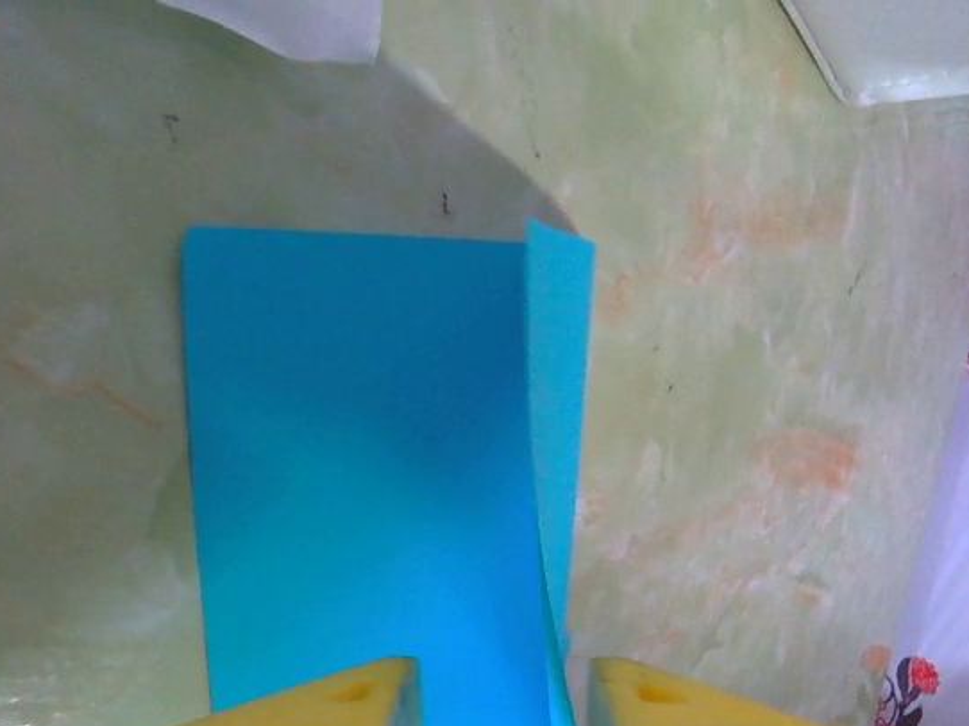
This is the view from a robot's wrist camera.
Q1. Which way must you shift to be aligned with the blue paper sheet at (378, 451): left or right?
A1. left

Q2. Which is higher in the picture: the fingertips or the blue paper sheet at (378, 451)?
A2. the blue paper sheet at (378, 451)

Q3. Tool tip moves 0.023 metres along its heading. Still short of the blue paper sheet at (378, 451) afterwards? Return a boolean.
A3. true

